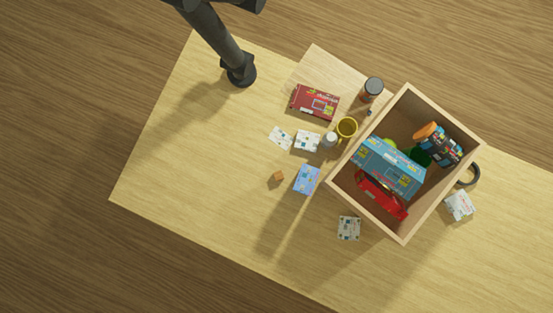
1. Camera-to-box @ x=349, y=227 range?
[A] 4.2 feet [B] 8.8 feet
A
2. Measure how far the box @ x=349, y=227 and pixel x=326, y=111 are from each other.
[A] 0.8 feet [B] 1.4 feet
B
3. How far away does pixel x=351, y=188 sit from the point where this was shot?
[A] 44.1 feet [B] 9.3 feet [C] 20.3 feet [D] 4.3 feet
D
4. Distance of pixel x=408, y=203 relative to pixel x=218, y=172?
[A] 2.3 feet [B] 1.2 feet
A
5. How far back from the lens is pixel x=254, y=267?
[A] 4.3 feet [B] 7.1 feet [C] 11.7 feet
A
